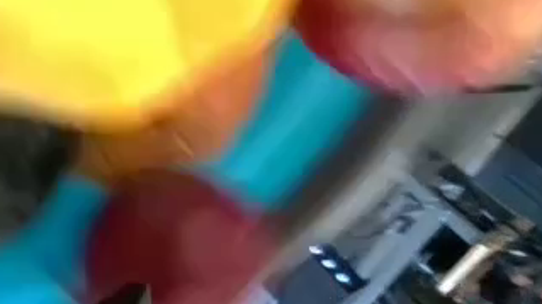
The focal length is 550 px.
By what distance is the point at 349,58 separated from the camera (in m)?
0.108

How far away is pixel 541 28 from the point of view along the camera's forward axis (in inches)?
4.16

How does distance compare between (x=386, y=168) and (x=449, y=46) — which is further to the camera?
(x=386, y=168)

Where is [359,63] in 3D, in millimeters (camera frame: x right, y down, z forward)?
(16, -16, 108)

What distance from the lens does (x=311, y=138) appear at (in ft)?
0.577

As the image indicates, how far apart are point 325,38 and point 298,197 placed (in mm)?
79

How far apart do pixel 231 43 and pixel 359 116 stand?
0.314ft

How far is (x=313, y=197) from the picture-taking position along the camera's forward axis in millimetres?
176

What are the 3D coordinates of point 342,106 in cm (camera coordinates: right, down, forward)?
(2.1, -1.3, 17.2)

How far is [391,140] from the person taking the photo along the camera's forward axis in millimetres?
170

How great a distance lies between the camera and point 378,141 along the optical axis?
0.559 feet

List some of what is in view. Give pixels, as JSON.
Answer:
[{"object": "red fruit", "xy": [170, 250]}]

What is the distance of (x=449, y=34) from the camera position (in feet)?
0.335

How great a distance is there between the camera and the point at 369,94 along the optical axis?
0.557 ft

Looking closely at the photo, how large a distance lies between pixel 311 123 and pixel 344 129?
0.033ft

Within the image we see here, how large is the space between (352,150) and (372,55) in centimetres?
7.0
